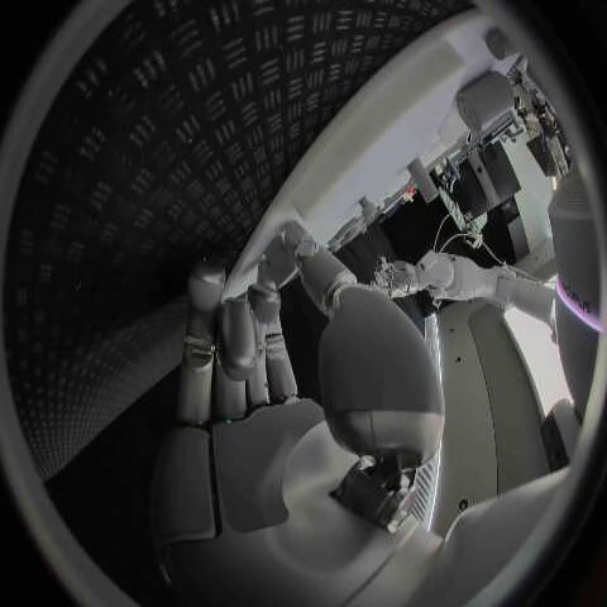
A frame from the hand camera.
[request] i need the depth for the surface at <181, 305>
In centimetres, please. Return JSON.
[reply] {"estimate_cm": 10.6}
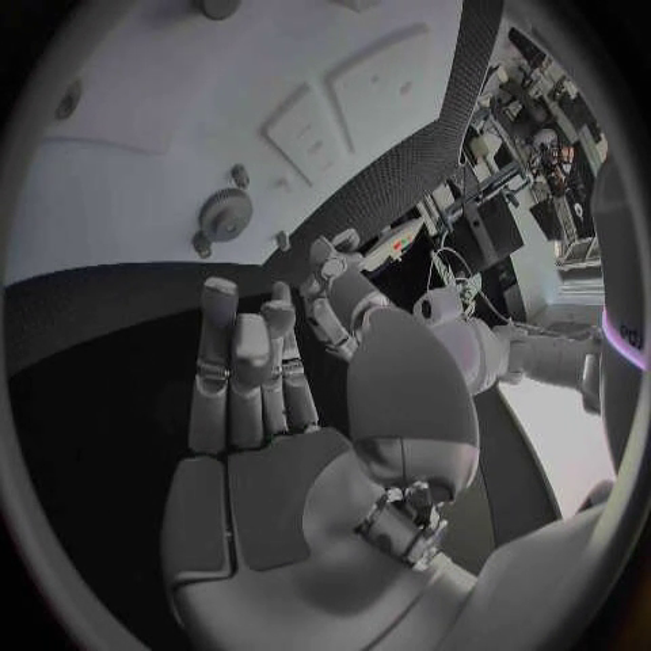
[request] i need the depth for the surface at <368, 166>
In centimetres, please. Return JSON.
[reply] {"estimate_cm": 23.9}
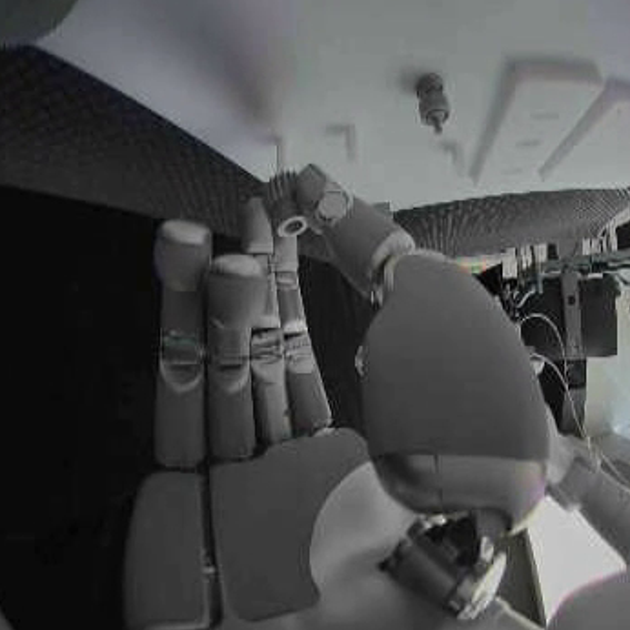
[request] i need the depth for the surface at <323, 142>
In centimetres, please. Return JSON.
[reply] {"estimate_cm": 13.3}
